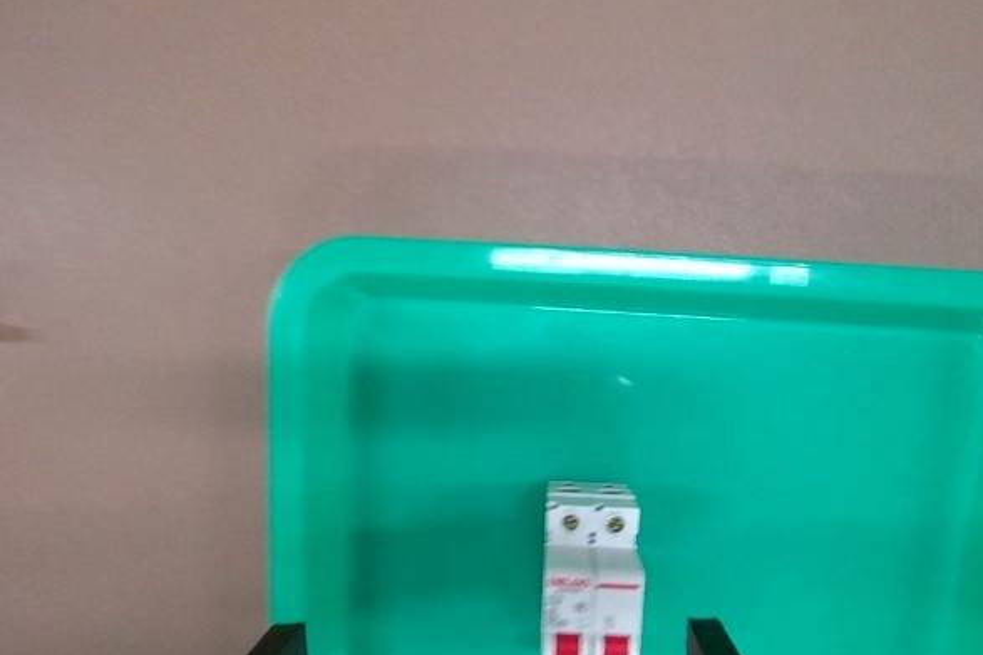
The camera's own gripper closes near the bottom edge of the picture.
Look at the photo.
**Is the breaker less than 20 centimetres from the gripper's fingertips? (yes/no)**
yes

